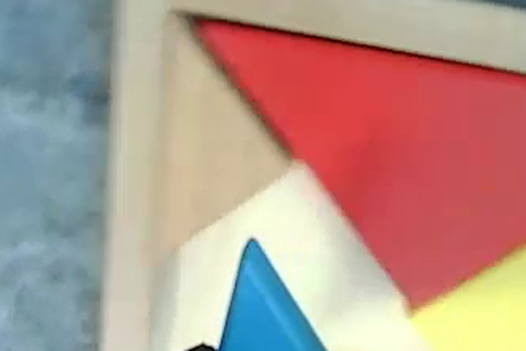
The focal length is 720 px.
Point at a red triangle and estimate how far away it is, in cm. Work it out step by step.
Location: (452, 161)
Edge pixels: (419, 303), (463, 64)
Size in the image = √((463 − 419)² + (303 − 64)²) = 243 px
Real size ≈ 4.8 cm
Distance from the camera = focal length × real size ÷ size in the image = 720 × 4.8 ÷ 243 = 14.2 cm
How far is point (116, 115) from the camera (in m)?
0.13
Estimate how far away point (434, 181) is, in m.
0.14
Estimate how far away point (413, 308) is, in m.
0.15
